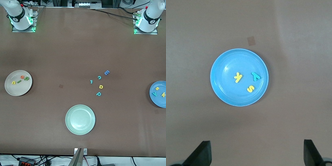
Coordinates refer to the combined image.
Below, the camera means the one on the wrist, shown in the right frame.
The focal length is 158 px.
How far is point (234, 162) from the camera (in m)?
0.597
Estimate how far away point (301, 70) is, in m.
0.558
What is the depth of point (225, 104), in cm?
56.8
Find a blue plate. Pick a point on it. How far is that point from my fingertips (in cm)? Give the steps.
Where the fingertips would meet: at (258, 143), depth ≈ 16.4 cm
Blue plate: at (224, 91), depth ≈ 55.2 cm
Ahead = object depth - fingertip depth = 55.2 - 16.4 = 38.8 cm
Right of the fingertips ≈ -14.3 cm
Down from the fingertips ≈ -3.6 cm
Distance = √(ahead² + right² + down²) = √(38.8² + (-14.3)² + (-3.6)²) = 41.5 cm
